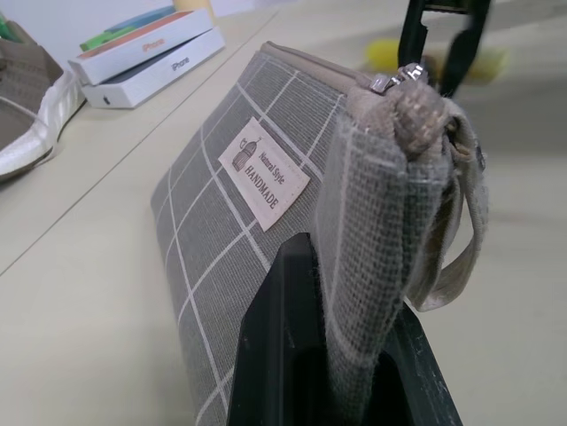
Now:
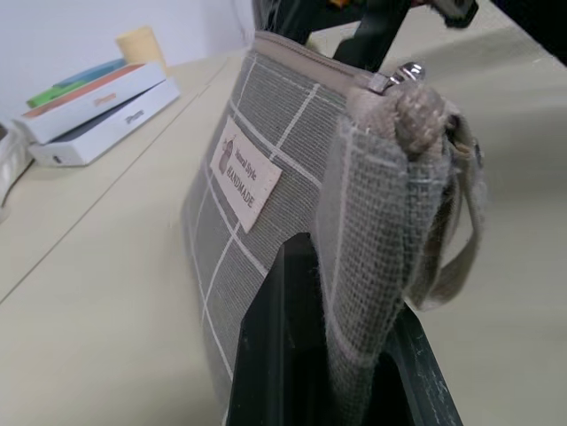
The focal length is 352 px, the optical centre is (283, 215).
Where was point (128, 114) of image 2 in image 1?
[174, 61]
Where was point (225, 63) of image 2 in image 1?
[272, 15]
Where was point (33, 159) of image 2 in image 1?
[85, 99]
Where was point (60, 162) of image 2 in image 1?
[109, 104]
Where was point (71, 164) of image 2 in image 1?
[119, 106]
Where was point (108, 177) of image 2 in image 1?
[152, 120]
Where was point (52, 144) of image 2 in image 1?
[103, 85]
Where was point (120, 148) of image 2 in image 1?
[165, 94]
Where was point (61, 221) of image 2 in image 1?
[109, 156]
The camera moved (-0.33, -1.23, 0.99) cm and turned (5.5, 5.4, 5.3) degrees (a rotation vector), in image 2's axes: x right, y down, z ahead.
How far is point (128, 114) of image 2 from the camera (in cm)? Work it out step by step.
Same point in image 1: (174, 61)
Lens distortion: small
With the camera's turn undone = (174, 61) rotated by (-5.5, -5.4, -5.3) degrees = (129, 107)
Parallax in y = 107 - 114 = -7 px, too small to triangulate
Depth by eye ~ 41.9 cm
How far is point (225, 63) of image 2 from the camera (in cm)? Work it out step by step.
Same point in image 1: (272, 15)
Lens distortion: small
With the camera's turn undone = (272, 15) rotated by (-5.5, -5.4, -5.3) degrees = (224, 59)
Parallax in y = 59 - 63 = -4 px, too small to triangulate
Depth by eye ~ 58.3 cm
